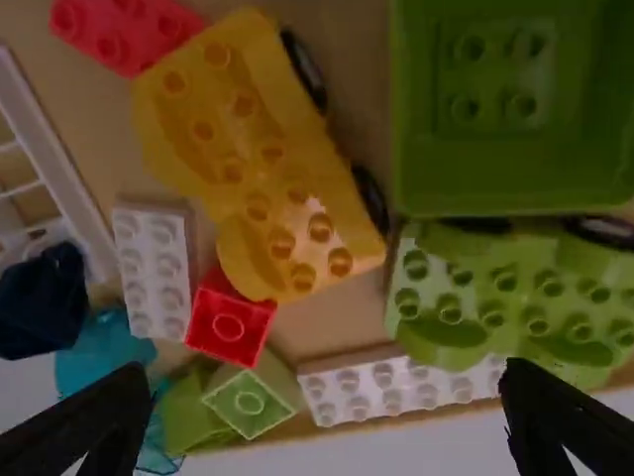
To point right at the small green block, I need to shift 1.4 in left and 2.8 in down.
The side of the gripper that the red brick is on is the left.
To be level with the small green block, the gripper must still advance 2.2 in.
